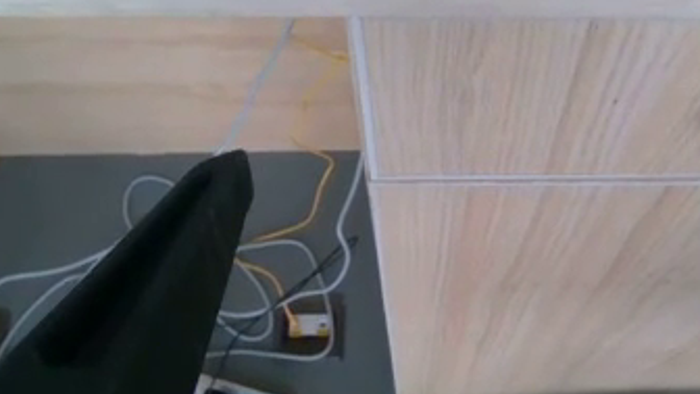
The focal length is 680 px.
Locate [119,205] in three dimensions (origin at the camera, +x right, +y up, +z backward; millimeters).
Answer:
(-331, -13, -1093)

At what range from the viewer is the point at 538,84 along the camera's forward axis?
10.48 inches

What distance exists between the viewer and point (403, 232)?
0.39 metres

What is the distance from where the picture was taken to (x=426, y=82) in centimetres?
26.8

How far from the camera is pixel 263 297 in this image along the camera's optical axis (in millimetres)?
1016

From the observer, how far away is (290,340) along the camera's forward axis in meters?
0.99

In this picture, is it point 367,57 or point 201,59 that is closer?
point 367,57

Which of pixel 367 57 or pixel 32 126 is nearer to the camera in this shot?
pixel 367 57

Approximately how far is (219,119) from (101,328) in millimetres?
962

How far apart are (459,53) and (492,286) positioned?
0.26 meters

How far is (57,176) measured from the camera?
1.12 m

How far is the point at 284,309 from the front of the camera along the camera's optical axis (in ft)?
3.30

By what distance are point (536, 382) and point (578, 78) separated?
56.6 cm

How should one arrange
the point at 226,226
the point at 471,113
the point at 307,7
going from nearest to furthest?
1. the point at 226,226
2. the point at 307,7
3. the point at 471,113

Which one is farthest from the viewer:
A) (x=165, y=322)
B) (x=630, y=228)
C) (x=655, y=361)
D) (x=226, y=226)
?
(x=655, y=361)

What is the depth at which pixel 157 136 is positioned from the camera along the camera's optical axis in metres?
1.08

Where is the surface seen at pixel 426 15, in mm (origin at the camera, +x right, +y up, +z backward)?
(27, 61, -234)

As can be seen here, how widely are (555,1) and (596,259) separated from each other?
0.810 ft

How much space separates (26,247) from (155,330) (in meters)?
1.08

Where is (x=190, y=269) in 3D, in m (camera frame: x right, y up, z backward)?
(-0.022, -0.010, -0.103)

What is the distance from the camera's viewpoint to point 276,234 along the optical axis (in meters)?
1.05

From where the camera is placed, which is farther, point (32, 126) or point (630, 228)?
point (32, 126)

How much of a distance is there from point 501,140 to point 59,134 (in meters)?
0.92
